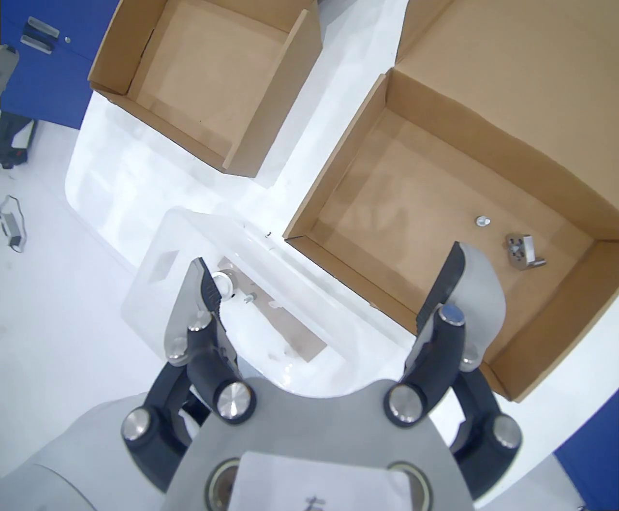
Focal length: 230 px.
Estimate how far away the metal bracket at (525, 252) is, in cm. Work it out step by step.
Actual size ~ 4.0 cm
Endpoints: (521, 234), (529, 268)
Apparent size = sqrt((529 - 521)**2 + (268 - 234)**2) = 35 px
Depth = focal length * actual size / apparent size = 230 * 4.0 / 35 = 26.3 cm
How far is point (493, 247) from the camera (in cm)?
28.5
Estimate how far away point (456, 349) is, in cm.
7.2
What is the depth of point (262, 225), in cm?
35.7
